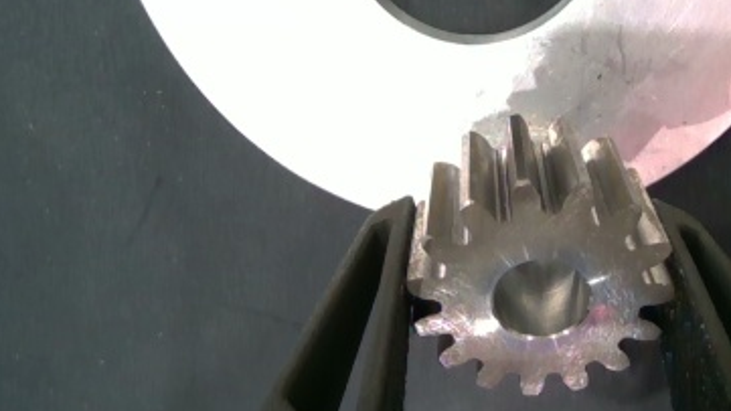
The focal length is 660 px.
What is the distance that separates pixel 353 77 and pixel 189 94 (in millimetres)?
40

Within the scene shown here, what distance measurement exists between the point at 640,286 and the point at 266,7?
3.65 inches

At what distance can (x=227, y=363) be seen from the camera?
20.2 cm

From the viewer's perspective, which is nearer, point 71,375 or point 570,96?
point 570,96

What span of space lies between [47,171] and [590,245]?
0.140m

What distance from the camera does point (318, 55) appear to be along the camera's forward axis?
0.471 feet

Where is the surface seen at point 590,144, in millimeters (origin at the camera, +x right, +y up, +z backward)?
(40, 11, -112)

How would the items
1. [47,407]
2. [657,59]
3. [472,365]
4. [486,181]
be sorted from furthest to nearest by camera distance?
1. [47,407]
2. [472,365]
3. [657,59]
4. [486,181]

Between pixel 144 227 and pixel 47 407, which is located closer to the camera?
pixel 144 227

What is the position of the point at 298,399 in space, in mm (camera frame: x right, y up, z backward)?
(-8, -24, -82)

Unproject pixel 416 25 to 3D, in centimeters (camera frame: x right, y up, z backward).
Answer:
(1.1, 3.7, -13.8)

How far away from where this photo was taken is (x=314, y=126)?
0.152m

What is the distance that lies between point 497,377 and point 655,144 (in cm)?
6.5

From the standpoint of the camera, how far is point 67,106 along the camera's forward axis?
16.8 cm

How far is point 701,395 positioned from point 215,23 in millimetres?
117

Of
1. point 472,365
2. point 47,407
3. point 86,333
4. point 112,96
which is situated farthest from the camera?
point 47,407

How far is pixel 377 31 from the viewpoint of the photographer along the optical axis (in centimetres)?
13.9

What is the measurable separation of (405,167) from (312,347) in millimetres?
71

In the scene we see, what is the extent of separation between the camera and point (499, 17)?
135 millimetres

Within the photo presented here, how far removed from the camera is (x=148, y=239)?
18.4 centimetres

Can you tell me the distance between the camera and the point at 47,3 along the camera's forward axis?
0.156 m

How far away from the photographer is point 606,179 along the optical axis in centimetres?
10.2

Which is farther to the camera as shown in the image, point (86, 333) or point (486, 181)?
point (86, 333)
